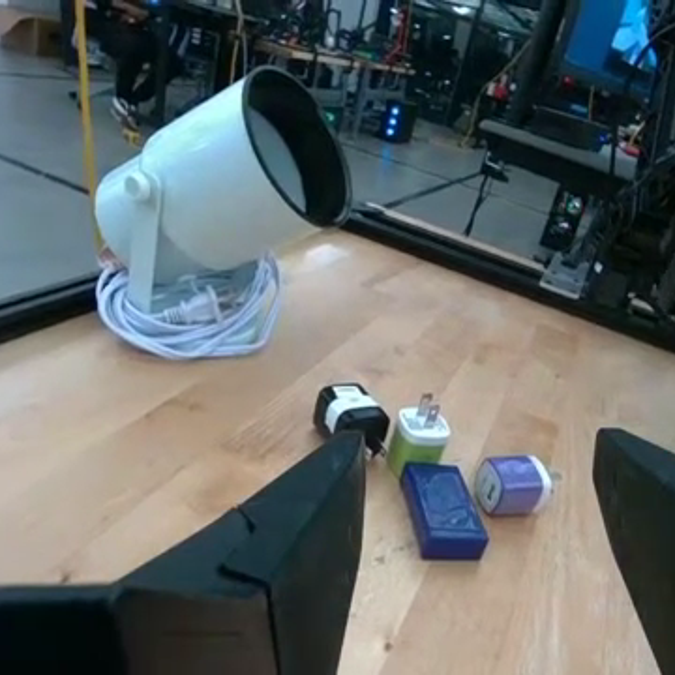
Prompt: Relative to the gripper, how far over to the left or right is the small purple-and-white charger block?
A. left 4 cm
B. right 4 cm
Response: B

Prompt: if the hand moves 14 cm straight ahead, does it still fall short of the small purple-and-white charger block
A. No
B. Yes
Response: B

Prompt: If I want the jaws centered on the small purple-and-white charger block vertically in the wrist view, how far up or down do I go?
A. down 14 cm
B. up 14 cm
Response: A

